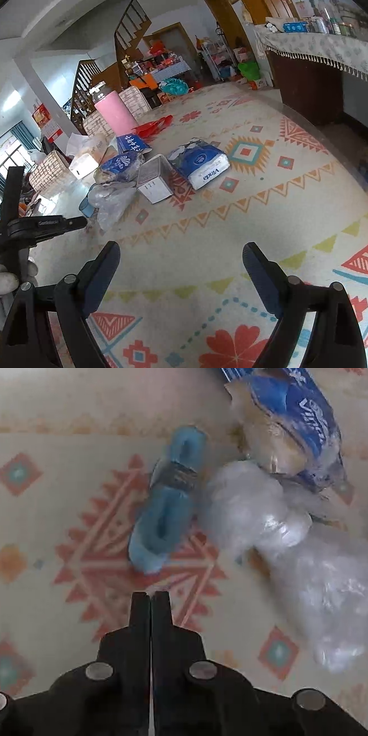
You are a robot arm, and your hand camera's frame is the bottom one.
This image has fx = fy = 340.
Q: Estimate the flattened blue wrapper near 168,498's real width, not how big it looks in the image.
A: Approximately 2.0 centimetres.
